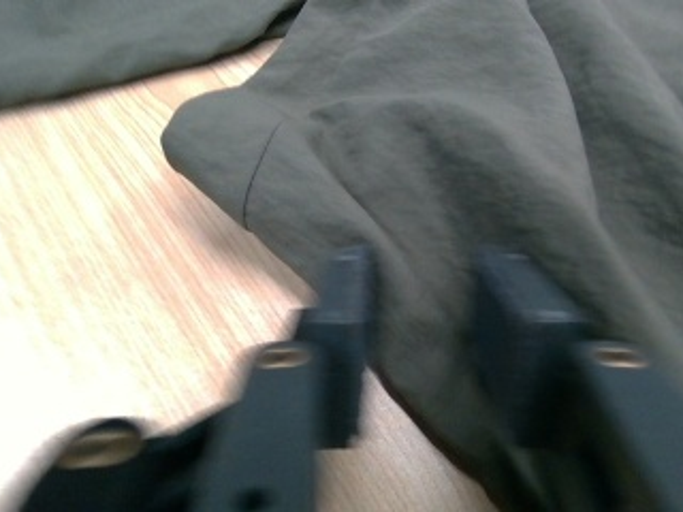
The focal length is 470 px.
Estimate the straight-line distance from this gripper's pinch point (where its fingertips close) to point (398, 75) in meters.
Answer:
0.074

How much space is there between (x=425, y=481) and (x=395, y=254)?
45mm

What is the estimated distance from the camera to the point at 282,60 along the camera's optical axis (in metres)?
0.161

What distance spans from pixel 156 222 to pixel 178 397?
0.182ft

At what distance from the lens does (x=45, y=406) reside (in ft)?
0.387

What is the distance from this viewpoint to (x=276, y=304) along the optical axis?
10.6cm

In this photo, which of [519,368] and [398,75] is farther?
[398,75]

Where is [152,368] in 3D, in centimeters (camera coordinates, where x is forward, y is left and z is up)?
(11.9, 4.6, -2.8)

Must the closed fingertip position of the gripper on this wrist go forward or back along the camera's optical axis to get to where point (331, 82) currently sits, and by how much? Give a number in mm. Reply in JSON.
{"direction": "forward", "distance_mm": 41}

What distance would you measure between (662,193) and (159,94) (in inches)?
6.51

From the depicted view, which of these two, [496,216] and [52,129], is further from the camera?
[52,129]

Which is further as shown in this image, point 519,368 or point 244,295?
point 244,295

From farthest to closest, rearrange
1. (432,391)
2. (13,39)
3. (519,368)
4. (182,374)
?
(13,39) > (182,374) > (432,391) > (519,368)

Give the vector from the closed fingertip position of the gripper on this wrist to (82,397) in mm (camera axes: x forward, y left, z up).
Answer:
(7, 81, -28)

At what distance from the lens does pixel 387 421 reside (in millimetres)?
92

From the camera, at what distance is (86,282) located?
0.444 feet

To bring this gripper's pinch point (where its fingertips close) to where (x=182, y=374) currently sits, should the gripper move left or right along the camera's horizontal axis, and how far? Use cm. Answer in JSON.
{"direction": "left", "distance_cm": 5.8}

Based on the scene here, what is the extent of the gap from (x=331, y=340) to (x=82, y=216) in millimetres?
111

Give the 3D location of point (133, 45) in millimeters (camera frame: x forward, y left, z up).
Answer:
(179, 77, 78)

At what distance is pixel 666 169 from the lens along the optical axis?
0.107 m

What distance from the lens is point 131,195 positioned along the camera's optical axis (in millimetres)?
151

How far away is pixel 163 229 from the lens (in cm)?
14.2

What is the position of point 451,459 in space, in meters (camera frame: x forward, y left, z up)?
(0.087, -0.021, -0.039)

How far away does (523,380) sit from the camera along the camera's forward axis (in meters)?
0.071

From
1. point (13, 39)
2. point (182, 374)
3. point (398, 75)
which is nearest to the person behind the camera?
point (182, 374)

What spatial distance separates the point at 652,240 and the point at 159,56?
0.174m

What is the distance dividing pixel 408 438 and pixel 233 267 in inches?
2.29
